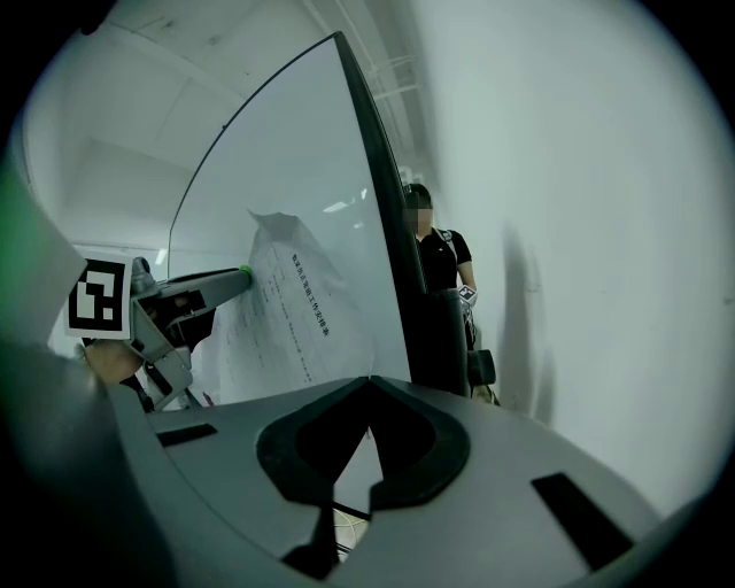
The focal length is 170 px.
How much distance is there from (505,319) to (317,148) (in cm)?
137.1

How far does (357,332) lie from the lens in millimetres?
120

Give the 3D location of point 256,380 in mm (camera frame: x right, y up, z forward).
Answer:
(-140, -111, 180)

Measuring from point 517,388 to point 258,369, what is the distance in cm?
147.3

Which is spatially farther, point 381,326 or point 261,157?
point 261,157

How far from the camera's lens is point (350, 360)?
12.8 cm

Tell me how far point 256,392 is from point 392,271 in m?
0.223

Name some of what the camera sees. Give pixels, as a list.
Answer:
- person [442, 271]

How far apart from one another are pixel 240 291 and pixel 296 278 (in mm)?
92

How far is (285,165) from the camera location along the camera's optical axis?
0.534 ft

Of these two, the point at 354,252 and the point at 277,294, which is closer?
the point at 354,252

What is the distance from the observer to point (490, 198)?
860 millimetres

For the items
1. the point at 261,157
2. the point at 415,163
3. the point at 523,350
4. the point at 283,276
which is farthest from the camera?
the point at 415,163

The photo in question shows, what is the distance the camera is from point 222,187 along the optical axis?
0.807 ft

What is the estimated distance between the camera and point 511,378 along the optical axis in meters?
0.977

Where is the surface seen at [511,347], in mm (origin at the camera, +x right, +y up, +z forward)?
(974, -383, 965)

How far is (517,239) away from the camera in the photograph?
72.7 cm

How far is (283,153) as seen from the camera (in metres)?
0.166
